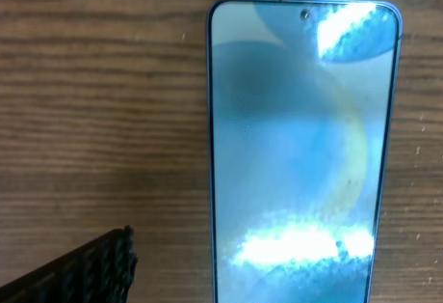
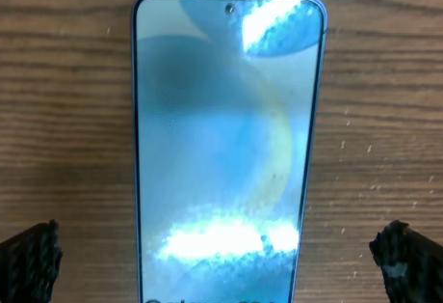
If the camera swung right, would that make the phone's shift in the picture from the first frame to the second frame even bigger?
Yes.
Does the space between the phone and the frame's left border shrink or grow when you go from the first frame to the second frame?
Shrink.
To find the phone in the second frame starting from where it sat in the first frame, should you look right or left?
Left.
